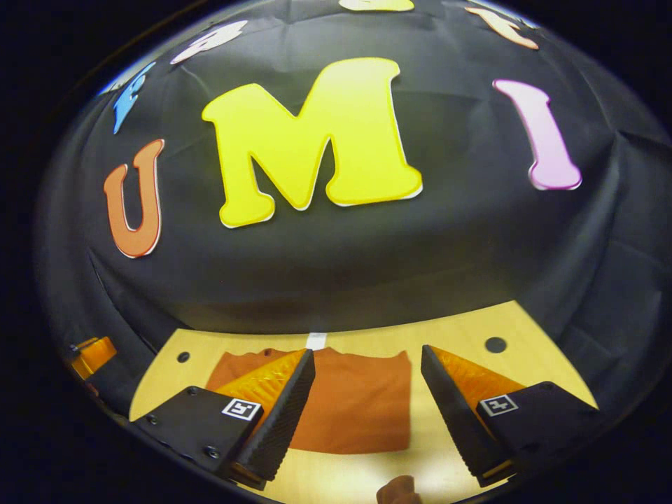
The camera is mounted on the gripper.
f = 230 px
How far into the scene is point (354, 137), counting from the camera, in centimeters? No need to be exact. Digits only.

32

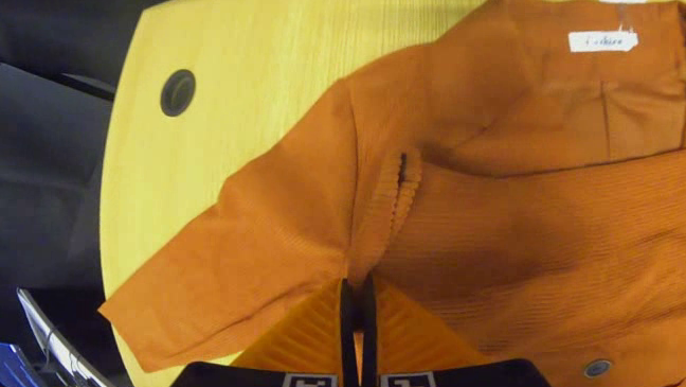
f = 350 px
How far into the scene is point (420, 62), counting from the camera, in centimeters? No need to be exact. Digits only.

21

